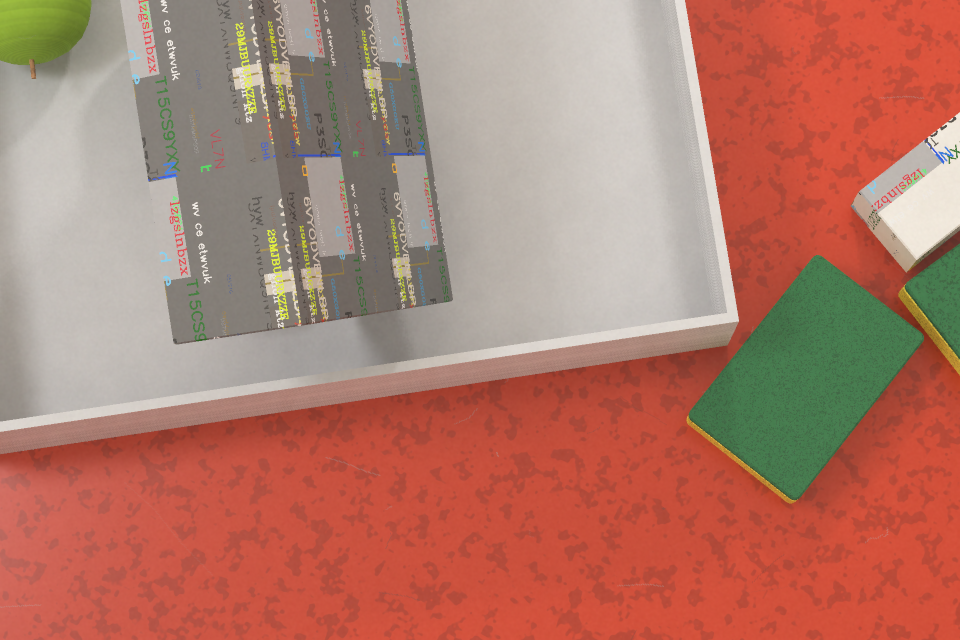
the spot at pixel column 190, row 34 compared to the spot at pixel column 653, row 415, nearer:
spot at pixel column 190, row 34
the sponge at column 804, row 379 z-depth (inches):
44.8
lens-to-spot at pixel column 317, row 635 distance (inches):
45.3
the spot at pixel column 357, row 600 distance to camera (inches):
45.4
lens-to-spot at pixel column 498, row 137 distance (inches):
46.8
